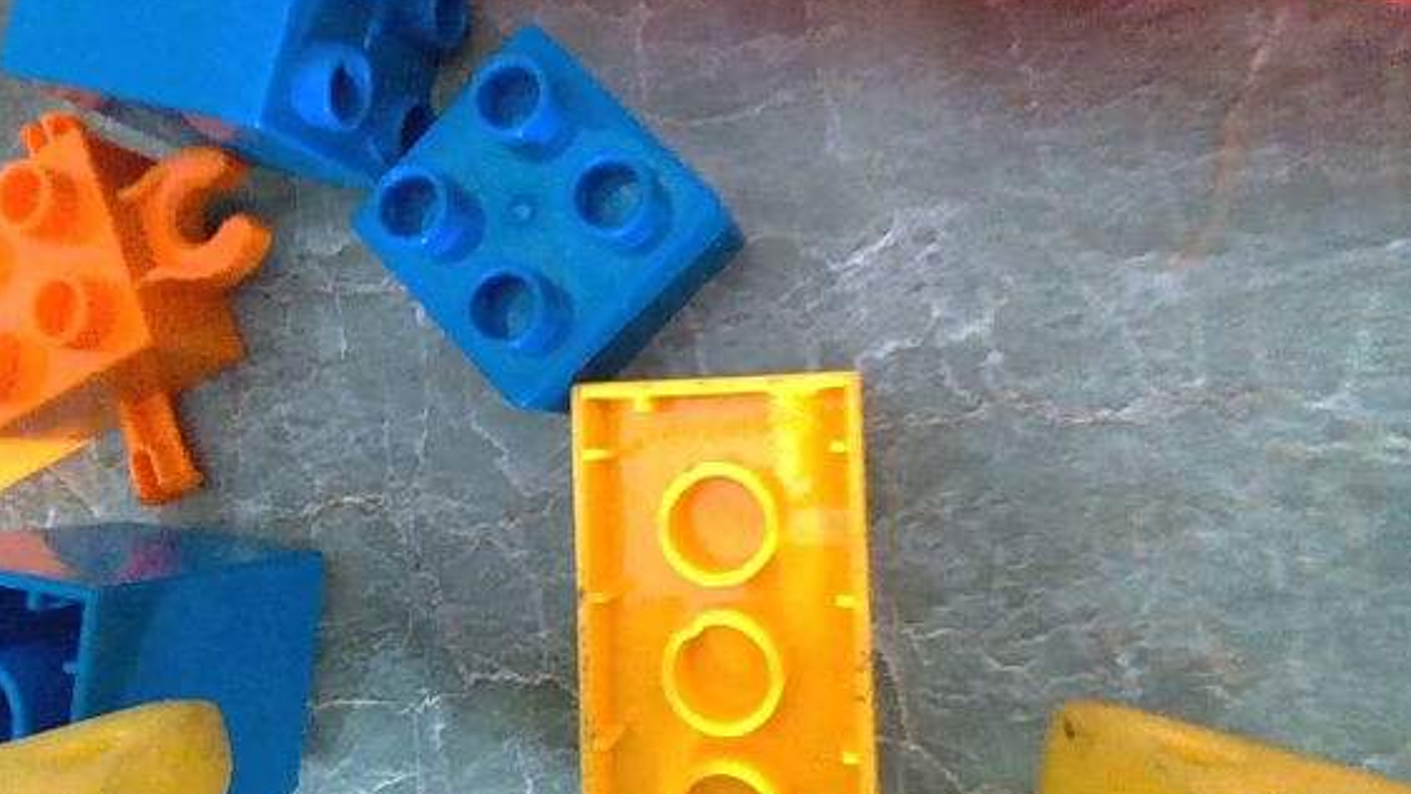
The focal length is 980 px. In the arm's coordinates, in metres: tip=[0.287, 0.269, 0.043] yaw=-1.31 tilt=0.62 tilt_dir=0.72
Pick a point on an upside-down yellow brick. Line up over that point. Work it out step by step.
Upside-down yellow brick: at (724, 667)
Spot straight below the gripper: (675, 716)
Offset right in the picture ≈ 0.005 m
Offset up in the picture ≈ 0.006 m
Picture right, in the arm's axes = (cos(yaw), sin(yaw)) = (cos(-1.31), sin(-1.31)) = (0.258, -0.966)
Picture up, in the arm's axes = (-sin(yaw), cos(yaw)) = (0.966, 0.258)
Move = offset right · picture right + offset up · picture up = 0.005 · (0.258, -0.966) + 0.006 · (0.966, 0.258) = (0.007, -0.003) m
New position = tip + move = (0.287, 0.269) + (0.007, -0.003) = (0.294, 0.266) m
Length of the move = √(0.007² + (-0.003)²) = 0.008 m
Lined up to begin with (within 0.02 m)? 0.008 < 0.02, so yes
